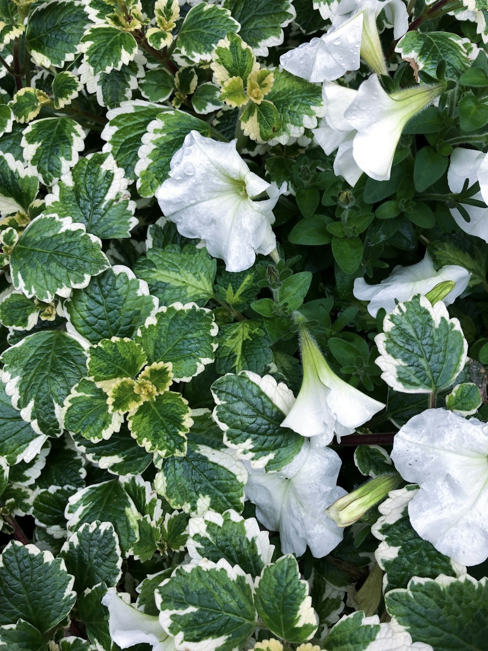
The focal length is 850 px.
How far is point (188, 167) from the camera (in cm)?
40.6
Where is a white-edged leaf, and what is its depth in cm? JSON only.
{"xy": [54, 258], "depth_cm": 41.6}
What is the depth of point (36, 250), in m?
0.422
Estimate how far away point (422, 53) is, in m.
0.419
